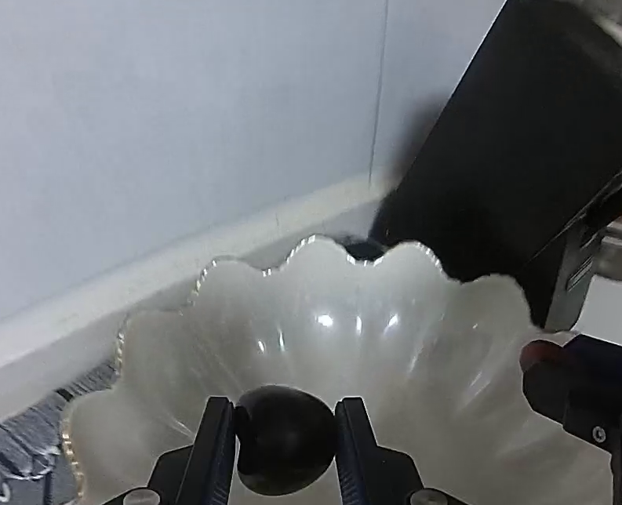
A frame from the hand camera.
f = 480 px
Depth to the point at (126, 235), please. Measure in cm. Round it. 28 cm
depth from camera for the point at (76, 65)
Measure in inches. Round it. 8 in
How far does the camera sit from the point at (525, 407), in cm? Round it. 25 cm
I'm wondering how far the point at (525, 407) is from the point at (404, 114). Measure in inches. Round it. 10 in
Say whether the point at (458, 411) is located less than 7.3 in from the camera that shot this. no
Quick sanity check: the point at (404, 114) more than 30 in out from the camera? no
